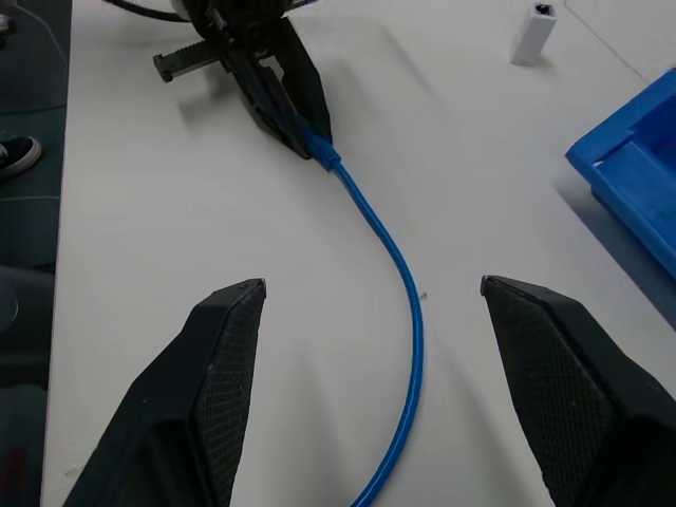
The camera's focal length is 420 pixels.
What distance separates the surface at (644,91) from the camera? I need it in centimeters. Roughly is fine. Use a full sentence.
From the lens, the surface at (644,91) is about 22 centimeters away.
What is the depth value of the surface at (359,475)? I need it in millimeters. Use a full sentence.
The distance from the camera to the surface at (359,475) is 159 millimeters.
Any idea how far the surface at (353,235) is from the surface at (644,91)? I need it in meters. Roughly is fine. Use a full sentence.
The direct distance between the surface at (353,235) and the surface at (644,91) works out to 0.18 meters.
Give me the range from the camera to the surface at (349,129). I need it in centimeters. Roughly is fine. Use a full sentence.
The distance from the camera to the surface at (349,129) is 26 centimeters.
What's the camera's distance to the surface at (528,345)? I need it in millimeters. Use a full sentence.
In camera coordinates, the surface at (528,345) has a depth of 81 millimeters.
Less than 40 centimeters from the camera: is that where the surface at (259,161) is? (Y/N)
Y
